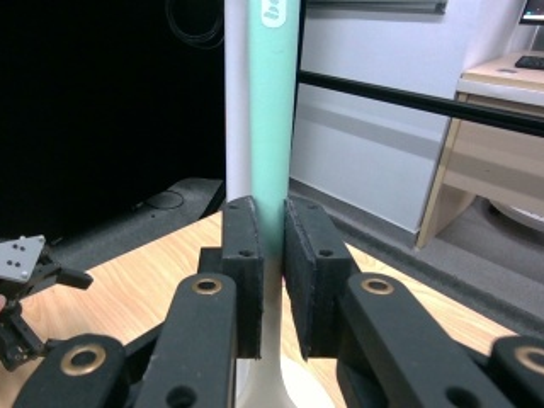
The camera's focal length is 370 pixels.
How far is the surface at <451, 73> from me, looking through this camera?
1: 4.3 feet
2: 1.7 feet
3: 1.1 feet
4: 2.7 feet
1

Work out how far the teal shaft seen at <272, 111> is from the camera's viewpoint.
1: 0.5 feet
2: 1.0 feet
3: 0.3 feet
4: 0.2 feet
3

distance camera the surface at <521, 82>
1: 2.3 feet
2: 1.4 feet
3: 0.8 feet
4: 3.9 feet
4

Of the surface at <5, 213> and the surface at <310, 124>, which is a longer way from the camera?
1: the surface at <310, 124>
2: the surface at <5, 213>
1

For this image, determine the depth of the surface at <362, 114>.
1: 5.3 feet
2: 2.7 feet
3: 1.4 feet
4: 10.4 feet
1

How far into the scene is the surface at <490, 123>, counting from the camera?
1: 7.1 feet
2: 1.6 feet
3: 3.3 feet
3

